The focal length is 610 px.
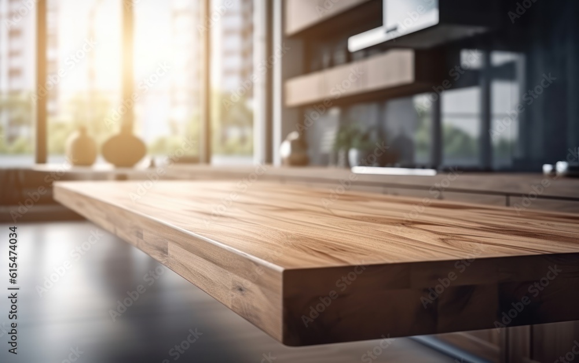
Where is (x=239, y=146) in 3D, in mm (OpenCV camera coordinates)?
(-533, -373, 6496)

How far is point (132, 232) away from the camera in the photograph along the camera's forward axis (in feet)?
4.01

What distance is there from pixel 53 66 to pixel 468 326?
606 cm

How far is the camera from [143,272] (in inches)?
140

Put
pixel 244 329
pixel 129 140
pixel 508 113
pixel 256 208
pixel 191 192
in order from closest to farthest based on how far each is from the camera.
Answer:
pixel 256 208
pixel 191 192
pixel 244 329
pixel 508 113
pixel 129 140

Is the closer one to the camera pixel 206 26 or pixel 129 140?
pixel 129 140

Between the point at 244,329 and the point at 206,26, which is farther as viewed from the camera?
the point at 206,26

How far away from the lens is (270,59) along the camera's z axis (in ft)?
20.4

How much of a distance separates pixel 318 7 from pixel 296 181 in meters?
1.46

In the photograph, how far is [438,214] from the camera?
3.69 feet

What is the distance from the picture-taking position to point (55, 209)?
5.65m

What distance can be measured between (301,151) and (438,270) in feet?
13.1

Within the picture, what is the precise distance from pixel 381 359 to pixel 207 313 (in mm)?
927

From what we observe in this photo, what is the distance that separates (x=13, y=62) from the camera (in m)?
5.89

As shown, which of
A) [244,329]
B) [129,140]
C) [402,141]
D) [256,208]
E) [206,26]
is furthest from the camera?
[206,26]

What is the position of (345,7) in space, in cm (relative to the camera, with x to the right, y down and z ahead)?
(36, -111, 391)

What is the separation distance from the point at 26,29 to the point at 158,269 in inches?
141

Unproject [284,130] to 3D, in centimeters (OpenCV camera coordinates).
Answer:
(-5, -46, 559)

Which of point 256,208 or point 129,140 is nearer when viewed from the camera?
point 256,208

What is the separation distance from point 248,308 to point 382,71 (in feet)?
10.3

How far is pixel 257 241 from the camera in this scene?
0.74 m

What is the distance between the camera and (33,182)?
5.48 meters

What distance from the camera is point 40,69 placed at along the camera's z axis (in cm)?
588
